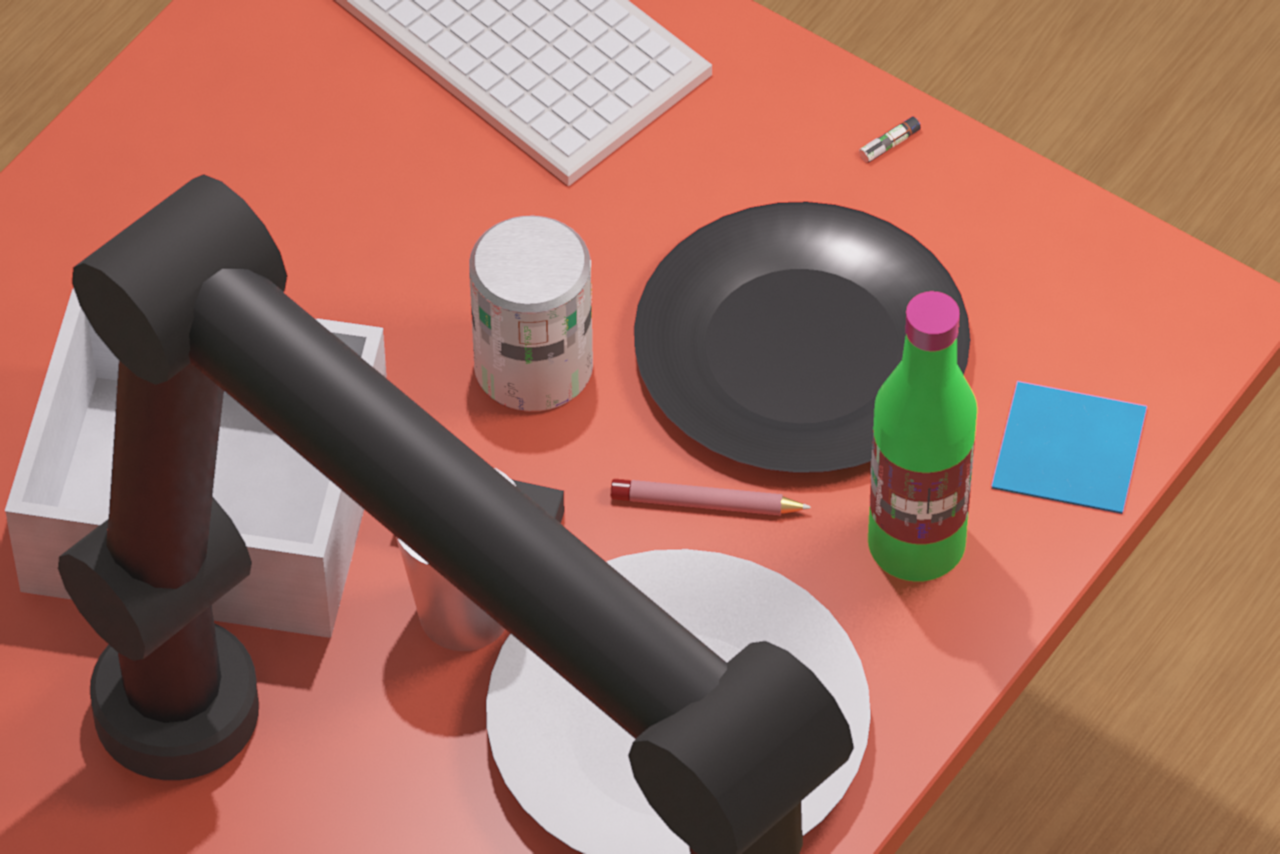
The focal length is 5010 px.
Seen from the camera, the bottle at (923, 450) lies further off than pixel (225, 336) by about 0.40 m.
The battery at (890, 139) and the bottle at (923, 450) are 0.36 m apart.
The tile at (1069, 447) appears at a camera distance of 3.08 m.
